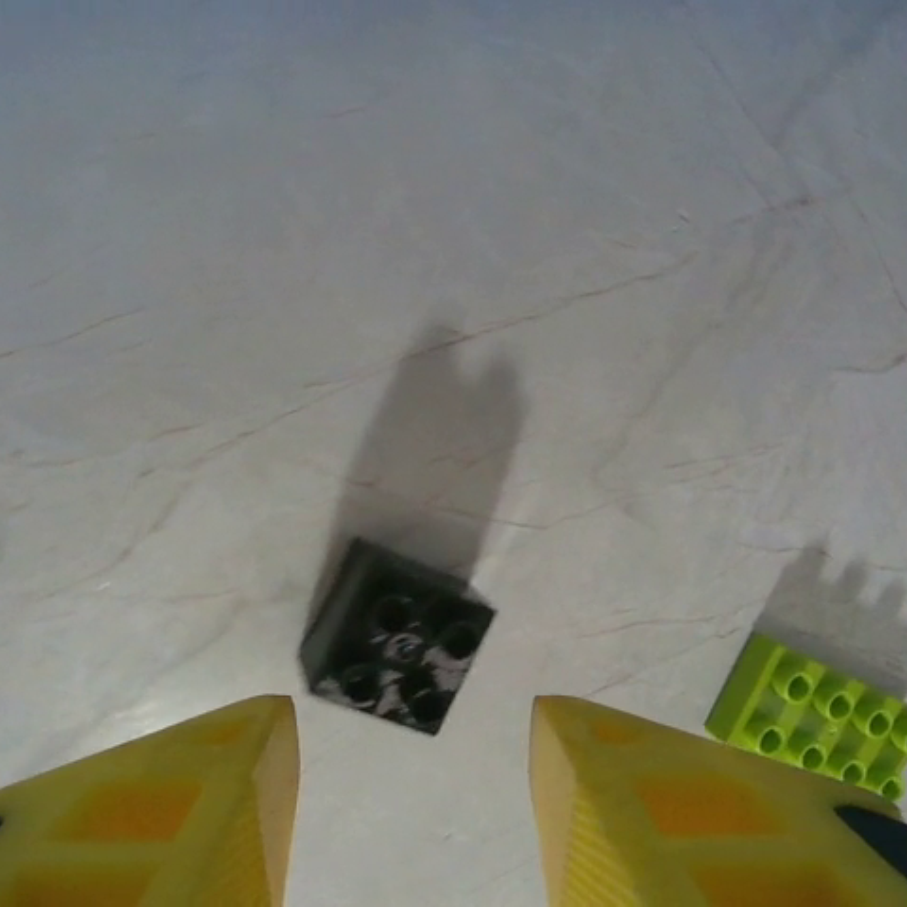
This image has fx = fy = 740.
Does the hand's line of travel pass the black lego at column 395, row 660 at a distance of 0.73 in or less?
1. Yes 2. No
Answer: 2
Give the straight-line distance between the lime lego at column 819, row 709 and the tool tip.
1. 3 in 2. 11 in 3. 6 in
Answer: 3
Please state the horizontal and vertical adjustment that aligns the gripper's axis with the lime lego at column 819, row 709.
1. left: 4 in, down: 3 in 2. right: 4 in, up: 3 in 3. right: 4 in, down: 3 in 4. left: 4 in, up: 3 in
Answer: 3
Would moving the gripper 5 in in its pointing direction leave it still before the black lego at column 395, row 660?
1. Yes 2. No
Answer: 2
